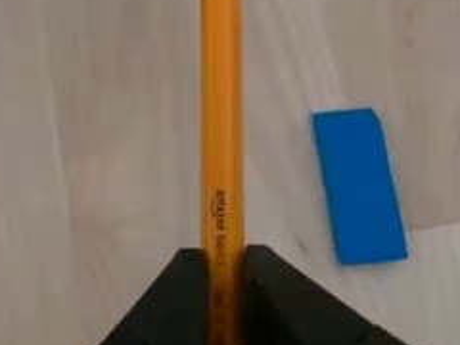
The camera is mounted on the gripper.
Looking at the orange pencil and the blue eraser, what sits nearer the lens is the orange pencil.
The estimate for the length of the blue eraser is 2 inches.
